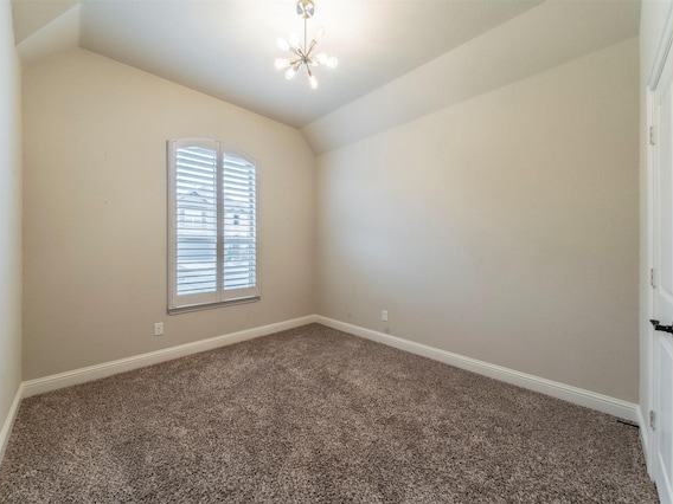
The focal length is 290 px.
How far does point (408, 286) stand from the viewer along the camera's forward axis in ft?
10.9

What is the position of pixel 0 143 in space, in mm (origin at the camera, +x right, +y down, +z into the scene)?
(-1964, -632, 1663)

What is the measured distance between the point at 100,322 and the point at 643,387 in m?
4.12

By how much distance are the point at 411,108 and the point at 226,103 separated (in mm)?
2099

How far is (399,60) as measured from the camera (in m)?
2.64

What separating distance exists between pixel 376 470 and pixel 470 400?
1.10 m

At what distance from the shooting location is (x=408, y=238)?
10.8ft

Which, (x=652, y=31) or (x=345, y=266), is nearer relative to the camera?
(x=652, y=31)

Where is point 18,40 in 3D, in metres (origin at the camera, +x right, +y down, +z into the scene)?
(-2.20, -1.46, 1.97)

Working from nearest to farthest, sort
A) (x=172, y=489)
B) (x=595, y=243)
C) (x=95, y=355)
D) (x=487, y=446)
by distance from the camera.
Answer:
(x=172, y=489), (x=487, y=446), (x=595, y=243), (x=95, y=355)

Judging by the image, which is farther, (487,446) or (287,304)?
(287,304)

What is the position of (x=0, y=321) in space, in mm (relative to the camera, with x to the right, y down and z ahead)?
(-1962, 405, 1660)

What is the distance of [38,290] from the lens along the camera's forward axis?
7.57ft

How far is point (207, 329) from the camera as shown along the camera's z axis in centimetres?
326

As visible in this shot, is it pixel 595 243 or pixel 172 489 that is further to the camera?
pixel 595 243

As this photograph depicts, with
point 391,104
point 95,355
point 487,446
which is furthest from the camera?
point 391,104

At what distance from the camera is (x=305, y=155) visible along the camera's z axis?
427cm

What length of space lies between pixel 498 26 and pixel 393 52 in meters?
0.78

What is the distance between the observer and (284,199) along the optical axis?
13.2ft

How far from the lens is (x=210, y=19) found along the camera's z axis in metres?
2.13

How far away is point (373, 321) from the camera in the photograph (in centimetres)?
365

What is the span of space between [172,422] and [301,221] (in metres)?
2.86

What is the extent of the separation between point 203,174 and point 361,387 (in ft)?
8.88
